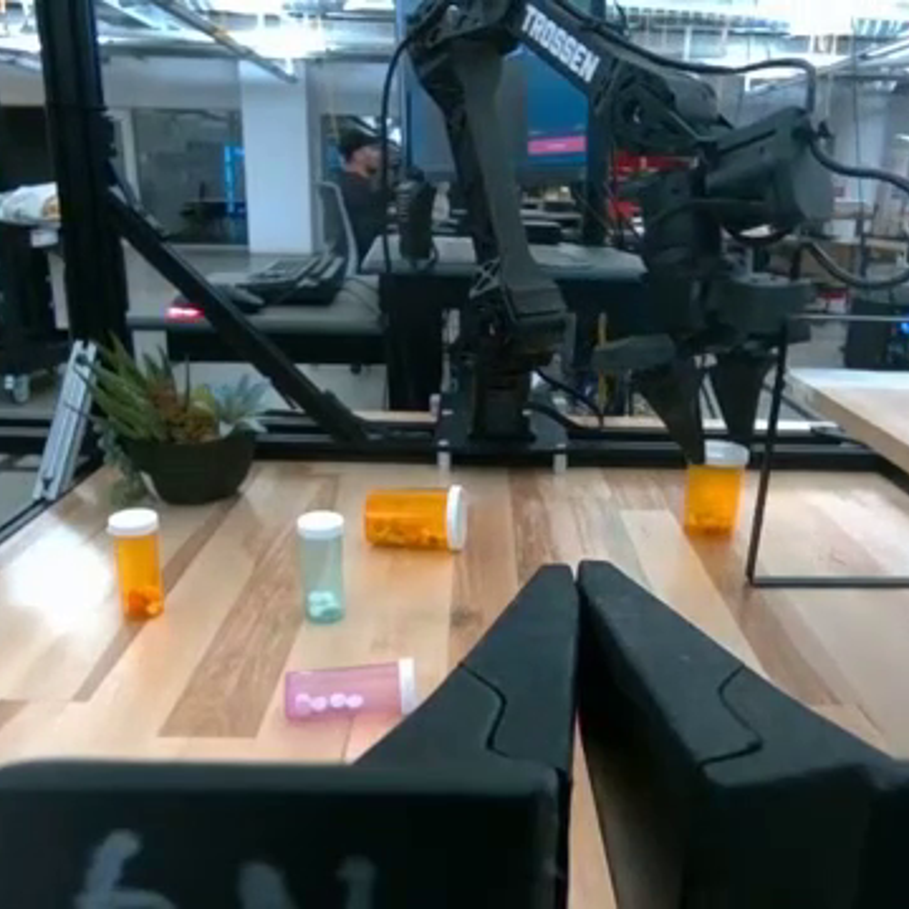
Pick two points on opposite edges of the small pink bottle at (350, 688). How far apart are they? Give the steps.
Actual span ≈ 7.0 cm
Edge pixels: (282, 694), (416, 684)
Span in pixels = √((416 - 282)² + (694 - 684)²) = 134 px
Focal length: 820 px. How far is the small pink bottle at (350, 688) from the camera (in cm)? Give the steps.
Depth = focal length · actual span / span in pixels = 820 · 7.0 / 134 = 42.8 cm
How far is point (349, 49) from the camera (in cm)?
367.7
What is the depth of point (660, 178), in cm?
57.1
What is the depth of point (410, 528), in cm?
61.6
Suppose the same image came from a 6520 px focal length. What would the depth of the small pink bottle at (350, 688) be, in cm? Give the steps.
Depth = focal length · actual span / span in pixels = 6520 · 7.0 / 134 = 340.6 cm
